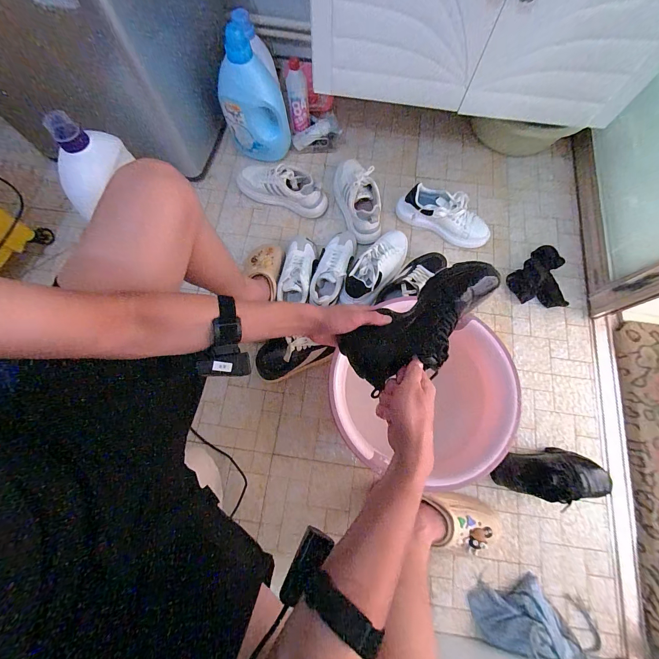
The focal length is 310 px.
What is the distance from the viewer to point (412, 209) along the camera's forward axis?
2.991 ft

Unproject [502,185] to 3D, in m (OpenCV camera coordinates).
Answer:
(0.567, -0.470, 1.013)

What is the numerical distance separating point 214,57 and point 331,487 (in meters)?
1.111

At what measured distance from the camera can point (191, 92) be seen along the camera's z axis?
2.882 feet

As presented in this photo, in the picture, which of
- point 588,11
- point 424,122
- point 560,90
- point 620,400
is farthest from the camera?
point 424,122

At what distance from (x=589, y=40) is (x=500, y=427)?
83.2cm

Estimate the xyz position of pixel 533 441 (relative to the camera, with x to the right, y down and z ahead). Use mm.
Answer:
(525, 287, 803)

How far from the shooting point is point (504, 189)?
1.012 meters

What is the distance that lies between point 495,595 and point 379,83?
127.2cm

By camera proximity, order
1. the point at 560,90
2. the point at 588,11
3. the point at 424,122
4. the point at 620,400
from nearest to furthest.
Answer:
the point at 588,11 → the point at 560,90 → the point at 620,400 → the point at 424,122

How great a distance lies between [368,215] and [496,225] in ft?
1.421

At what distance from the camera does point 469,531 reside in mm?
665

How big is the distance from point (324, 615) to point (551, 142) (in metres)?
1.236

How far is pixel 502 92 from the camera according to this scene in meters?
0.773

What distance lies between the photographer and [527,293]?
35.29 inches

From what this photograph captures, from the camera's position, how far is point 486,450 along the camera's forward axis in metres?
0.678

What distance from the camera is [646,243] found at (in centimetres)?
81.6

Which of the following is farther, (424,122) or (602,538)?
(424,122)

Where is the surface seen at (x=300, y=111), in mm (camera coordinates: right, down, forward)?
(-89, -675, 964)

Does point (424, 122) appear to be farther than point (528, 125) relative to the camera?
Yes

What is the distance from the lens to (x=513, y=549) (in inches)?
29.36

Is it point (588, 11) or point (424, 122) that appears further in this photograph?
point (424, 122)

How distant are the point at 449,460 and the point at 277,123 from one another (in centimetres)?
103.5
